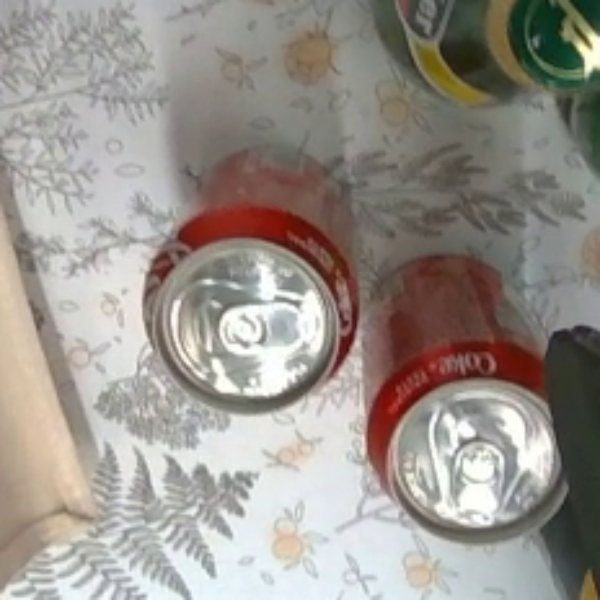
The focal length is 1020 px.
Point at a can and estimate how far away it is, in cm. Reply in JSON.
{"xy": [249, 288], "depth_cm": 29.0}
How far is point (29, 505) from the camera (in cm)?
41.7
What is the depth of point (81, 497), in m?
0.437
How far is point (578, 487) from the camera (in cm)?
13.4
